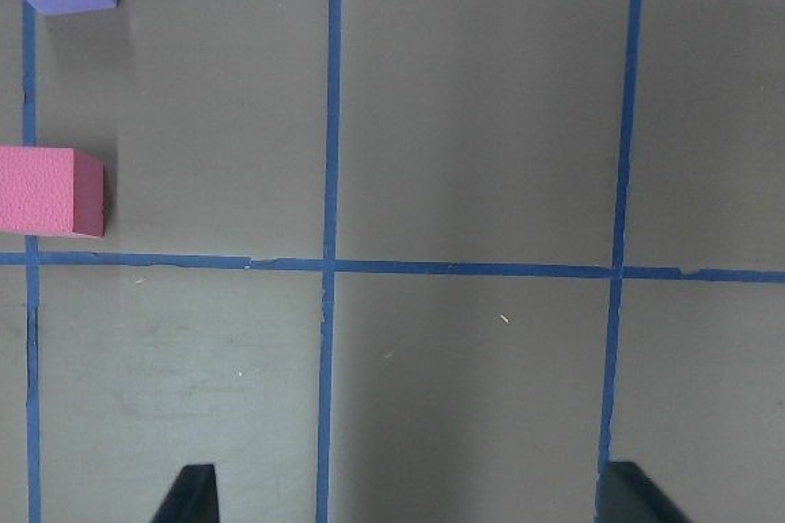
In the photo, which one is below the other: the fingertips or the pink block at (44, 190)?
the fingertips

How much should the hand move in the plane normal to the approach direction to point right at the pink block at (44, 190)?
left 9.6 inches / up 2.7 inches

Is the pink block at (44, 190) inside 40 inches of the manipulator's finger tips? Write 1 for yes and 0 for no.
1

